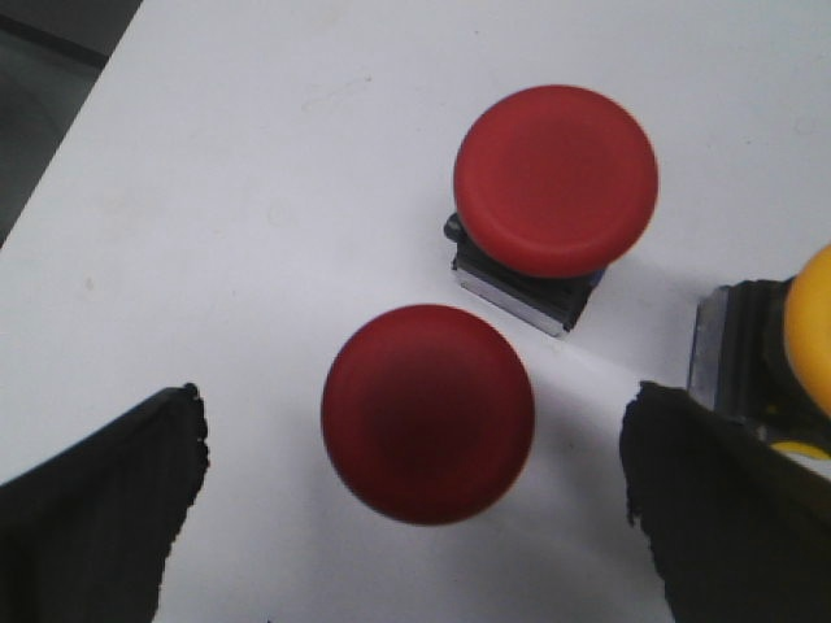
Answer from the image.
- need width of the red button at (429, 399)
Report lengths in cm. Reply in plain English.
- The red button at (429, 399) is approximately 3.8 cm in width.
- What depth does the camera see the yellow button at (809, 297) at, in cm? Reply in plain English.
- From the lens, the yellow button at (809, 297) is about 11.1 cm away.
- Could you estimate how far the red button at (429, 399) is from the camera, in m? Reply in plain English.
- The z-distance from the camera to the red button at (429, 399) is 0.113 m.
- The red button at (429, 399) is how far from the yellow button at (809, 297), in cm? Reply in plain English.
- The Euclidean distance from the yellow button at (809, 297) to the red button at (429, 399) measures 6.8 cm.
